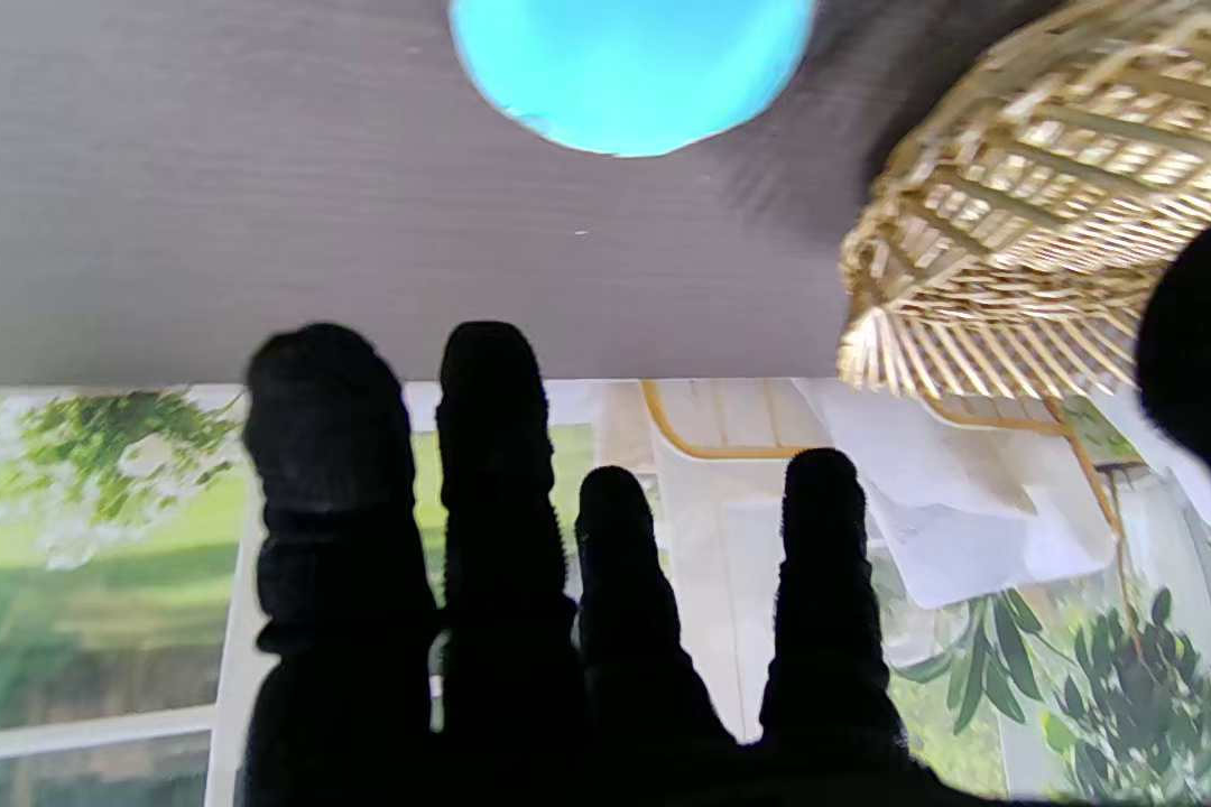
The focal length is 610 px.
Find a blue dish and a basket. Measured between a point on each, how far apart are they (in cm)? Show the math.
Blue dish: pixel (629, 66), depth ≈ 15.8 cm
Basket: pixel (1061, 214), depth ≈ 14.7 cm
Offset across the image ≈ 11.2 cm
Depth offset = 15.8 - 14.7 = 1.1 cm
Straight-line distance = √(offset across the image² + depth offset²) = √(11.2² + 1.1²) = 11.3 cm
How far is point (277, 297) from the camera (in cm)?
30.6
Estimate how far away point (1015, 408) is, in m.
0.58
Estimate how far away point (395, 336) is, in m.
0.37
